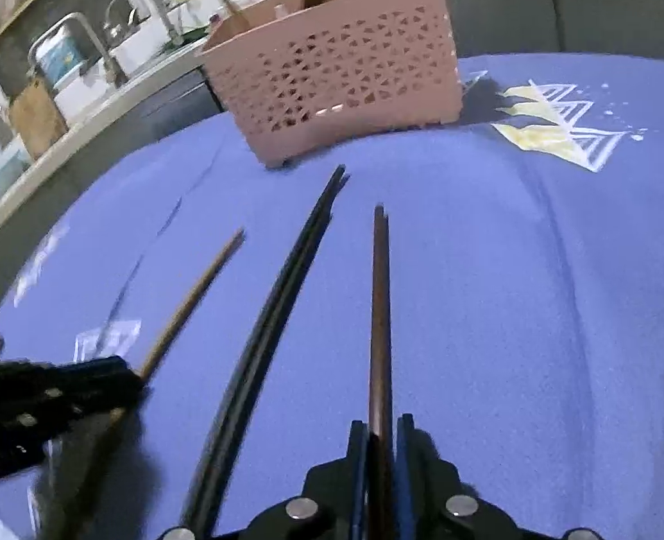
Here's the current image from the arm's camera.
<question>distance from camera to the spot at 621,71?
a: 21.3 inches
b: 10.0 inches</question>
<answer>b</answer>
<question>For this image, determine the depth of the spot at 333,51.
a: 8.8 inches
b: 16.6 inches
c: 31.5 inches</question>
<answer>a</answer>
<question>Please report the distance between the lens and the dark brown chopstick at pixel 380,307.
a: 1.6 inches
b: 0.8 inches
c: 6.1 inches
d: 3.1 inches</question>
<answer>c</answer>
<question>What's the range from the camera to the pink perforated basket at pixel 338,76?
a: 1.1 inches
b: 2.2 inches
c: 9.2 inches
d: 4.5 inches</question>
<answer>c</answer>
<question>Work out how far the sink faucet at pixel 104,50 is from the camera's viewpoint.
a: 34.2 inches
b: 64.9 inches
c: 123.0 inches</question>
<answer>a</answer>
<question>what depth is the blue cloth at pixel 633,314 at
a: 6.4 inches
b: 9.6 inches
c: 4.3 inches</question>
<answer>c</answer>
